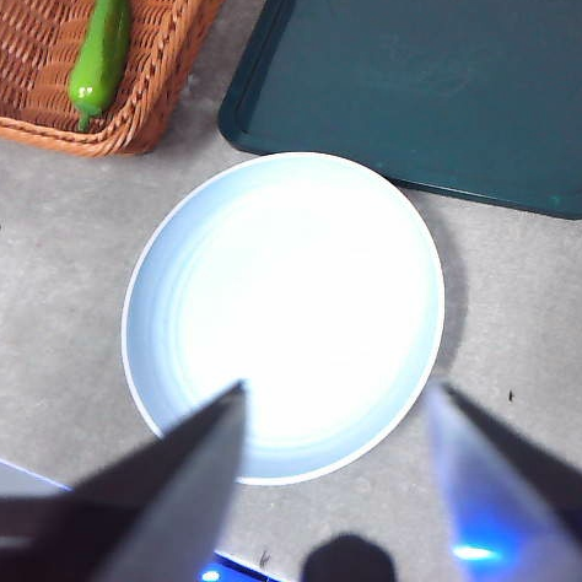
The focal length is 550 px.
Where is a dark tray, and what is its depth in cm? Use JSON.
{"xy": [495, 97], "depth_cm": 35.1}
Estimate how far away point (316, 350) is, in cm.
33.5
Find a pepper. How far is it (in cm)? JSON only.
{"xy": [100, 66], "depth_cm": 39.6}
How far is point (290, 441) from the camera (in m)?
0.322
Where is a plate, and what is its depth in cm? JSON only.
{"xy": [290, 280], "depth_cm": 35.3}
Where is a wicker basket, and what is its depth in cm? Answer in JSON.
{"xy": [12, 48], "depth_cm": 43.0}
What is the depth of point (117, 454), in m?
0.349
